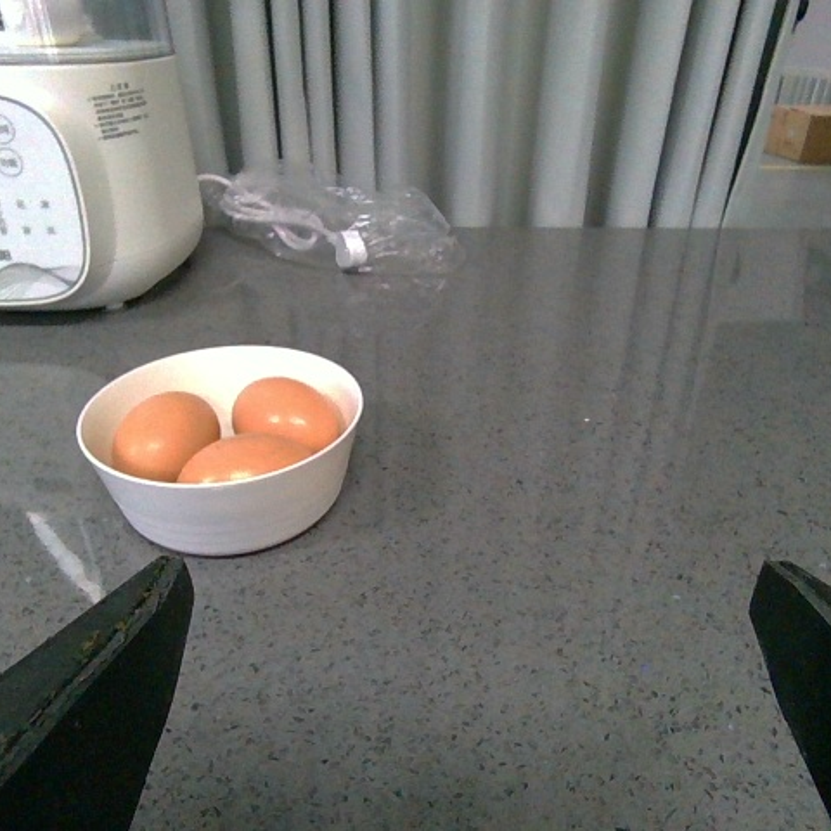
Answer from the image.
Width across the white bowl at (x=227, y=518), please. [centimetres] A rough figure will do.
10 centimetres
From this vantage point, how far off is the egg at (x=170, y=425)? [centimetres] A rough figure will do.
29 centimetres
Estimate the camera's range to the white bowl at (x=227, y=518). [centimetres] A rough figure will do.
26 centimetres
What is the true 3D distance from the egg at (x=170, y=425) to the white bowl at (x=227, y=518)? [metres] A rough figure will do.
0.06 metres
